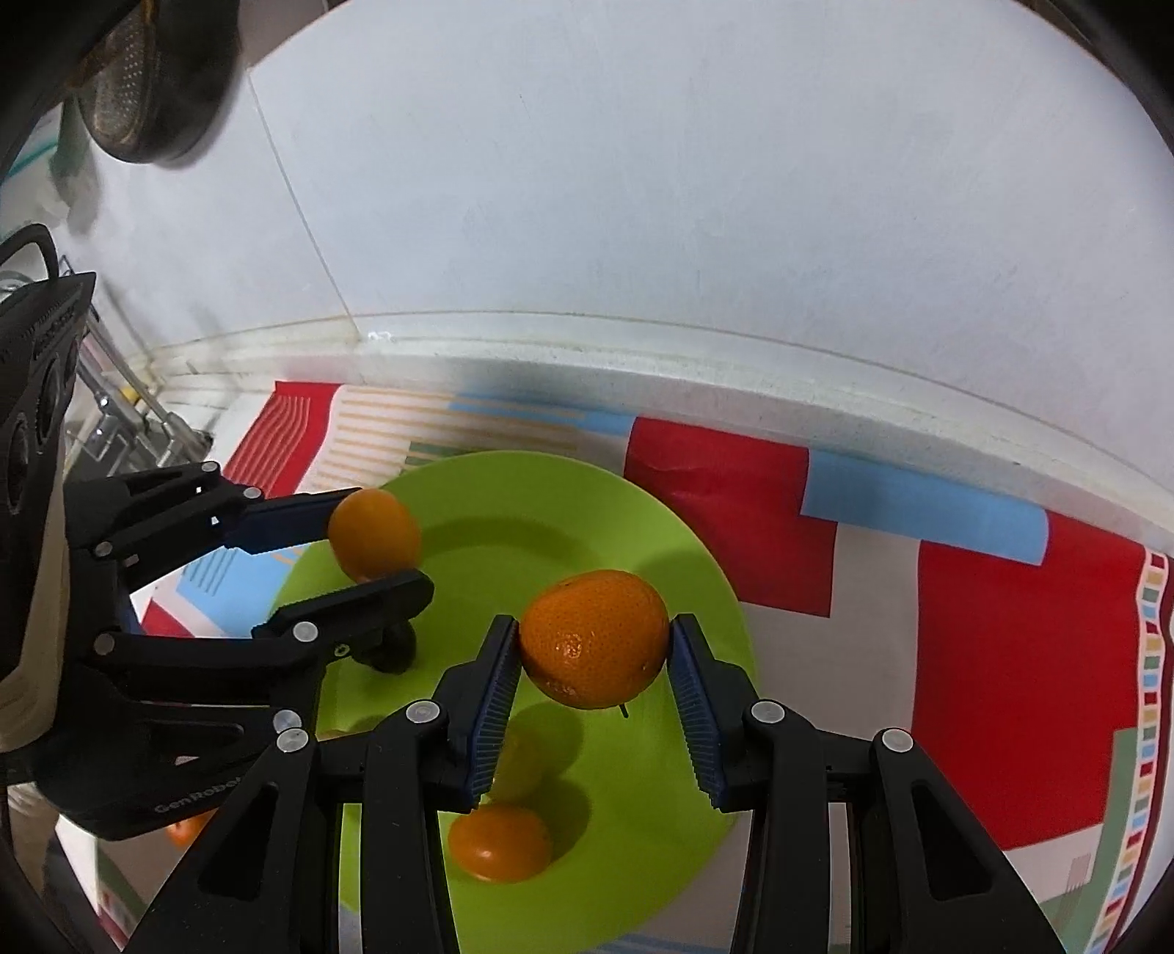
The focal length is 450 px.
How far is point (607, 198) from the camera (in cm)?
14.5
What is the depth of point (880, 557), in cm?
17.7
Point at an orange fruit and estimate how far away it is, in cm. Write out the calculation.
Pixel: (593, 641)
Edges: (519, 639), (668, 639)
Size in pixels = 668 - 519 = 149 px
Actual size ≈ 3.7 cm
Depth = focal length × actual size / size in pixels = 450 × 3.7 / 149 = 11.2 cm
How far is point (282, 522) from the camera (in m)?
0.129
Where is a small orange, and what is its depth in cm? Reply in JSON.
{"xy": [503, 842], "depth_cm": 10.9}
